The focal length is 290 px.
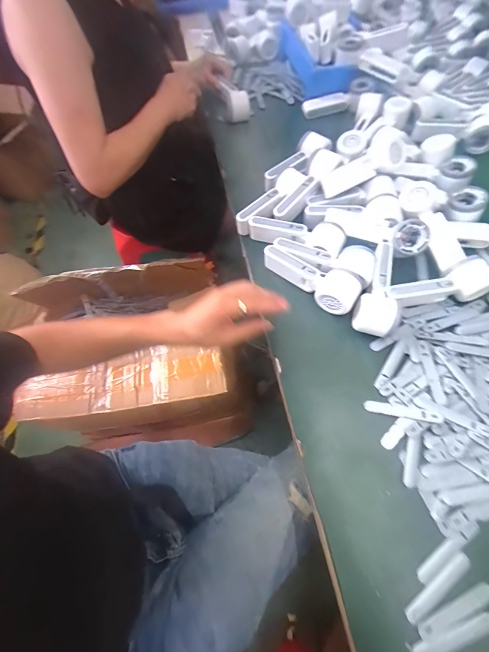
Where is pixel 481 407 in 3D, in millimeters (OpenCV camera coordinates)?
(318, 110, 384)

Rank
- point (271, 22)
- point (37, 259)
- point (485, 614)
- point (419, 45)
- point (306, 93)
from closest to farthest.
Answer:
point (485, 614) < point (306, 93) < point (419, 45) < point (271, 22) < point (37, 259)

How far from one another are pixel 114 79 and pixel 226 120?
245mm

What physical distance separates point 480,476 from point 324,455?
188 millimetres

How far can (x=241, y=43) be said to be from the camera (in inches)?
31.27

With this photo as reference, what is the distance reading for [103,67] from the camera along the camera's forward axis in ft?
1.695

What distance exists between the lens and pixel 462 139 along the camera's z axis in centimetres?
62.7

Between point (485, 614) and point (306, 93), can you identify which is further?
point (306, 93)

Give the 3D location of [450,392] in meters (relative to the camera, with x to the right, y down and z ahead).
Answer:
(0.288, 0.092, 0.400)

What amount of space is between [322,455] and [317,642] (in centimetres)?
83.4

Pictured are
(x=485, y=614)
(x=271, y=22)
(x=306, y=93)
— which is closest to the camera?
(x=485, y=614)

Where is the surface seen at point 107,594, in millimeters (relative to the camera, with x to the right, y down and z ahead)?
(-244, 476, 507)

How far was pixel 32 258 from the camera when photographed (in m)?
1.411

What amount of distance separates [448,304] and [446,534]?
0.321 metres

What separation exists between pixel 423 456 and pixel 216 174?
28.49 inches

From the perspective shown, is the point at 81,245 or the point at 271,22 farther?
the point at 81,245

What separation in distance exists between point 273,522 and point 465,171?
703 mm

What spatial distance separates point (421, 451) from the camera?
0.373 meters

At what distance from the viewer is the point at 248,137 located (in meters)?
0.729

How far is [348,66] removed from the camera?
2.148ft

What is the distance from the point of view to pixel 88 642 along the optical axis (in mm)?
461

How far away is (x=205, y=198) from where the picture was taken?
0.767 meters

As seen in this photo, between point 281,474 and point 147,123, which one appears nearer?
point 281,474
